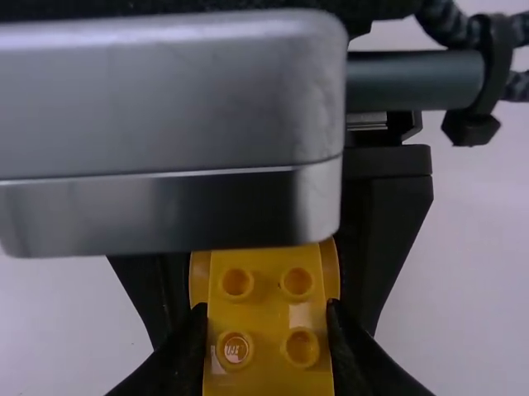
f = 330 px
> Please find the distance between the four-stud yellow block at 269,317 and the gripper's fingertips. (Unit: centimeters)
Estimated at 1.1 cm.
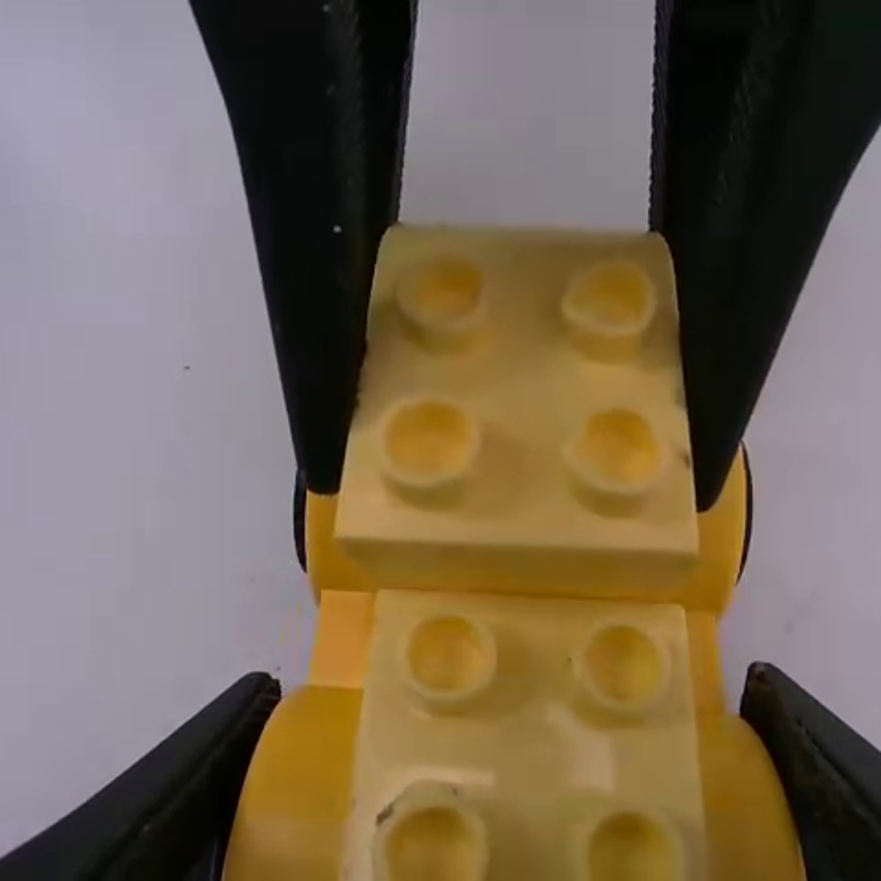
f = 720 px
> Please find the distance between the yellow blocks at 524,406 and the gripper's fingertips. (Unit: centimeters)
Estimated at 4.6 cm.
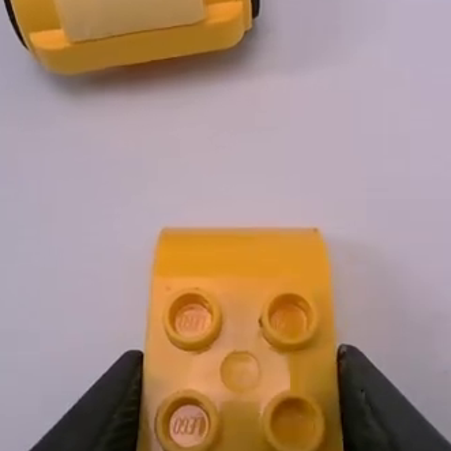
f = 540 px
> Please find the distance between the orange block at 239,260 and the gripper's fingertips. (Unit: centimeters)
Estimated at 2.2 cm.
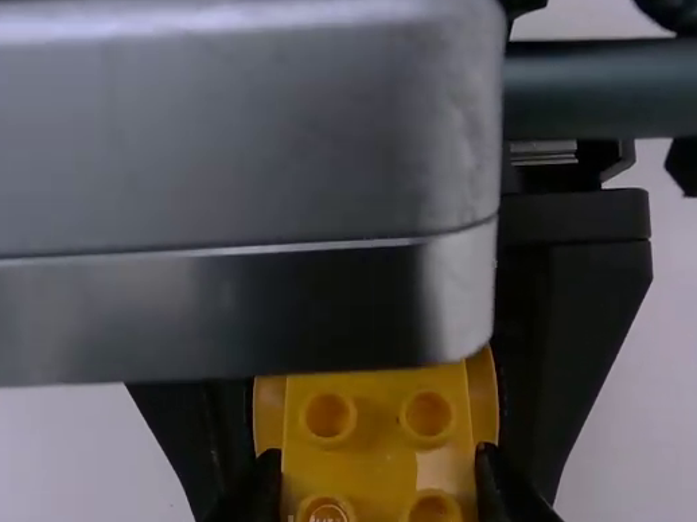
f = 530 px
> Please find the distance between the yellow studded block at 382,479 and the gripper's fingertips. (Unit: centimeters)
Estimated at 1.1 cm.
